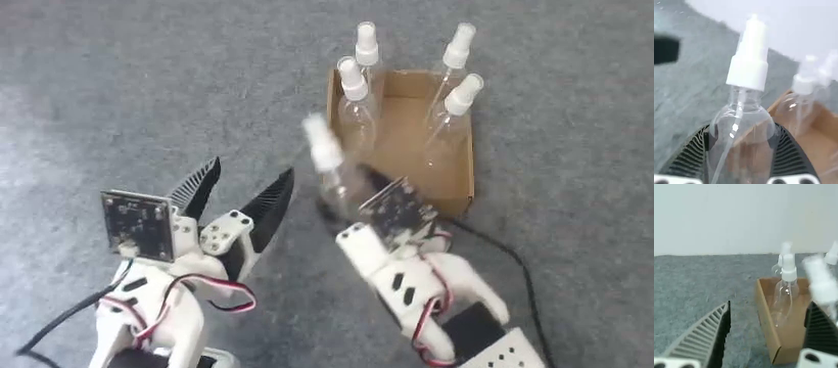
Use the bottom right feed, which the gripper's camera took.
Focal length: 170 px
1. Are the camera and the spot at pixel (802, 247) separated by more than 83 centimeters? (Y/N)
N
2. how far between the spot at pixel (764, 259) and the box at (767, 314)
20.5 centimeters
3. is the spot at pixel (729, 297) nearer to camera compared to the box at (767, 314)
(Y/N)
N
4. Does the camera see the spot at pixel (787, 333) at a greater distance than the spot at pixel (678, 347)? (Y/N)
Y
5. camera to the spot at pixel (697, 233) distance pls
48.8 centimeters
6. The spot at pixel (764, 259) — depth?
44.4 centimeters
7. How far is the spot at pixel (792, 314) to the spot at pixel (787, 333)?
4.5 centimeters
